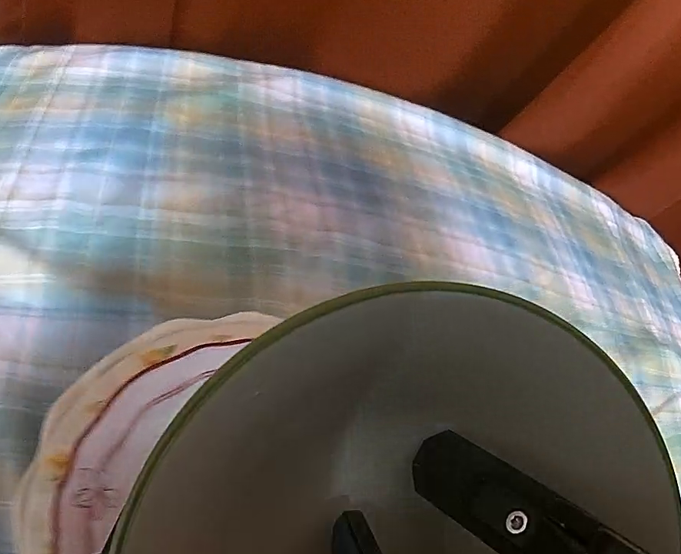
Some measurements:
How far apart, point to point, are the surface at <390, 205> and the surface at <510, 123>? It's about 11.8 in.
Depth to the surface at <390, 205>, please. It's about 15.9 in away.
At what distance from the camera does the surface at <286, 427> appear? Estimated at 3.7 in.
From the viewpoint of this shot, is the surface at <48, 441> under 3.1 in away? nope
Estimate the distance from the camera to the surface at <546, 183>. Depth: 23.9 in.
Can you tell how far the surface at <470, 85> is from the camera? The surface at <470, 85> sits about 21.7 in away.
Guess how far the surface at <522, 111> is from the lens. Maybe 22.2 in.
